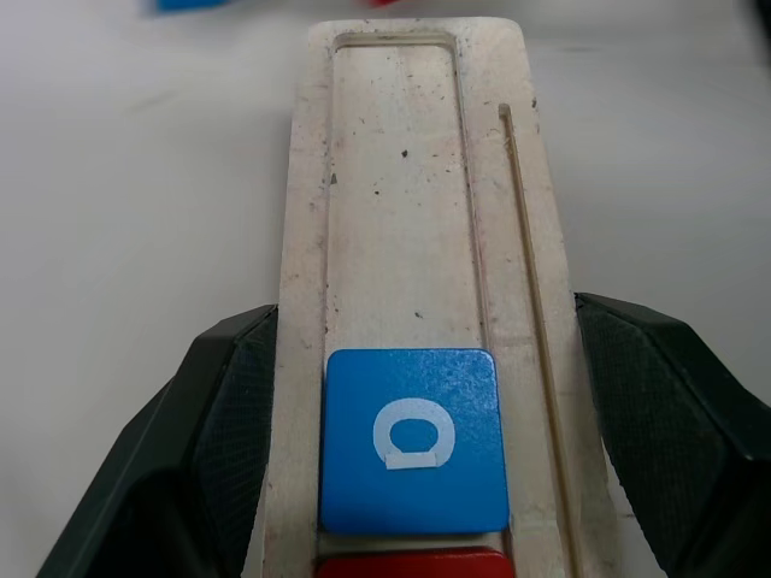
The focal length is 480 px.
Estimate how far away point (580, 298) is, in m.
0.10
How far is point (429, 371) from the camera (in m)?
0.09
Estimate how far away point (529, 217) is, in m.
0.11
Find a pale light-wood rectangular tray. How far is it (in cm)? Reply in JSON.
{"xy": [410, 181], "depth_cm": 11.5}
